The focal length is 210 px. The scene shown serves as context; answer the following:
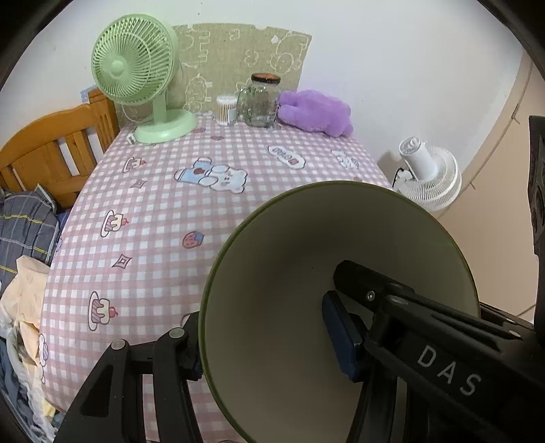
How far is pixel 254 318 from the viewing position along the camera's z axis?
9.3 centimetres

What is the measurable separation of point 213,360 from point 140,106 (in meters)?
0.673

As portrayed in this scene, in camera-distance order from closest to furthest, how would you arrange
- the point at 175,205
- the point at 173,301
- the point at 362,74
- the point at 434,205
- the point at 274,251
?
the point at 274,251
the point at 173,301
the point at 175,205
the point at 362,74
the point at 434,205

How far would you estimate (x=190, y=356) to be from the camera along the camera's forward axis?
6.6 cm

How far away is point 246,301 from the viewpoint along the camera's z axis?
88 mm

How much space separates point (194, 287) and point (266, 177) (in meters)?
0.231

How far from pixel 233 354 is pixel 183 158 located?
0.393 metres

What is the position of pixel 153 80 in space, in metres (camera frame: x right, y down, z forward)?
(-0.219, -0.283, 0.249)

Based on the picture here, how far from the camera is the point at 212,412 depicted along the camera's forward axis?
157 millimetres

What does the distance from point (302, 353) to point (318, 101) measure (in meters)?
0.568

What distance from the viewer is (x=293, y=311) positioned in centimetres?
10.8

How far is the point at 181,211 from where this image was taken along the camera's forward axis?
0.295m

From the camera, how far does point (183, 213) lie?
294mm

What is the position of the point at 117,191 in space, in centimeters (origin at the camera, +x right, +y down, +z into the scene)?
(-28.3, -8.4, 29.2)

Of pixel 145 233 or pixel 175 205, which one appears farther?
pixel 175 205

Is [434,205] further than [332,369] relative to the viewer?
Yes

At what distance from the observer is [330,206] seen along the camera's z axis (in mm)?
100

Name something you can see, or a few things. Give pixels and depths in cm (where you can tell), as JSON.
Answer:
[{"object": "pink checked cloth", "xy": [164, 204], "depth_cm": 29.6}, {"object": "cotton swab tub", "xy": [227, 109], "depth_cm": 42.7}, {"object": "green bowl", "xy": [290, 272], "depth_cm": 10.9}, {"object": "glass jar", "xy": [261, 98]}, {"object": "purple plush", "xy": [317, 112], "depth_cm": 47.3}, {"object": "green fan", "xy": [136, 68]}]
